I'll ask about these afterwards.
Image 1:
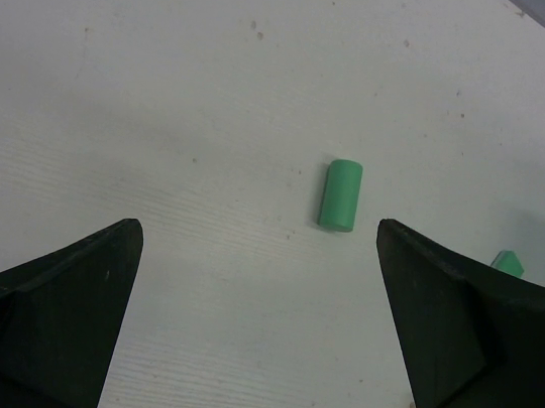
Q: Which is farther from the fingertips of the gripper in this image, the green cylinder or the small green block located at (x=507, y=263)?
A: the small green block
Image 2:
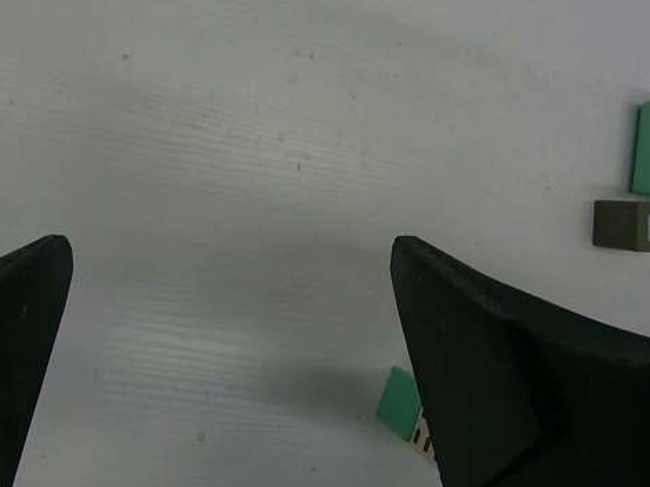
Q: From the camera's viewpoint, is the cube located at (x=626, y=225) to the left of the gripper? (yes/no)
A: no
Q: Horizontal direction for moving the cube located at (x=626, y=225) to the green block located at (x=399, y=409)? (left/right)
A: left
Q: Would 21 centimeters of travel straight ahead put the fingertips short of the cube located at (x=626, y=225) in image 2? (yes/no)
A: no
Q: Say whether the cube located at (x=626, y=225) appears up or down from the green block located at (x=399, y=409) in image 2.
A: up
